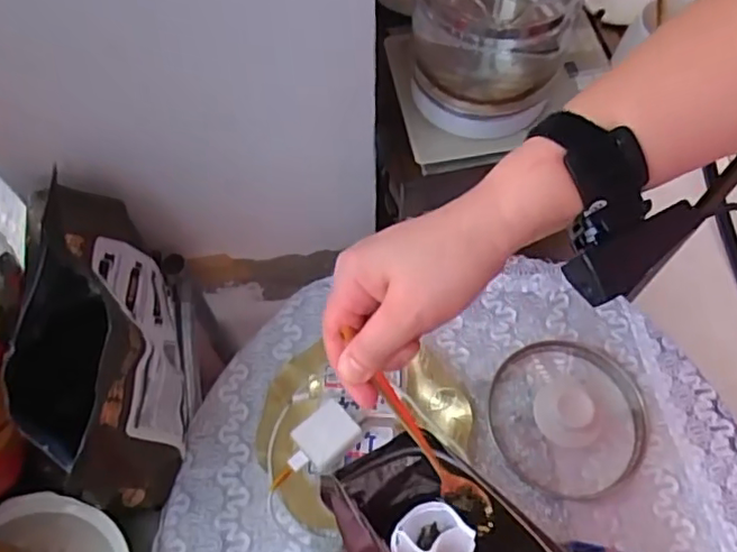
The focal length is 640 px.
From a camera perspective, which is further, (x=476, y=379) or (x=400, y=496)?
(x=476, y=379)

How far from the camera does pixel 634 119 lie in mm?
315

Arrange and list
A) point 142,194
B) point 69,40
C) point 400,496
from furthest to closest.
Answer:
1. point 142,194
2. point 69,40
3. point 400,496

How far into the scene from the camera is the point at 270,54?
548 millimetres

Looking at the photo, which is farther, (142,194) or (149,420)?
(142,194)

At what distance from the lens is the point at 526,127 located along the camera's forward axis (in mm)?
647

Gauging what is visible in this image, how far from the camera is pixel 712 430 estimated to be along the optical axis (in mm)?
632

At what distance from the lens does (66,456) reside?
482 millimetres

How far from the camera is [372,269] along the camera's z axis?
327 millimetres

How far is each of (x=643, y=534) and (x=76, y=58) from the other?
656mm

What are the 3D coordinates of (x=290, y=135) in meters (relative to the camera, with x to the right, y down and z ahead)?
(-0.079, -0.142, 0.641)

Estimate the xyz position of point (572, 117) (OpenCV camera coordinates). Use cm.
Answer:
(10.3, -8.0, 32.4)

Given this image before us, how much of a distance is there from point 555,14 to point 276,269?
1.530ft

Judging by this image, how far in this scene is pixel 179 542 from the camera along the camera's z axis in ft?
1.922

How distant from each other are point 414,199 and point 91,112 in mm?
306

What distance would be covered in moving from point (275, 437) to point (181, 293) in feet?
0.714

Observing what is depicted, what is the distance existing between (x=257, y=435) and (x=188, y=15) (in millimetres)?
380

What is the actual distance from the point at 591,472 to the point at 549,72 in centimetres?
38.8

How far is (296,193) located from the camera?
70.9cm

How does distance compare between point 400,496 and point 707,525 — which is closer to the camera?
point 400,496

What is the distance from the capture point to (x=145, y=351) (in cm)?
54.8

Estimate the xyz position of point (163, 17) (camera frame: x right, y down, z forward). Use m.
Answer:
(-0.163, -0.205, 0.503)

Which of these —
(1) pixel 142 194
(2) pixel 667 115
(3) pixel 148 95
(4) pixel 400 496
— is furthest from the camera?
(1) pixel 142 194
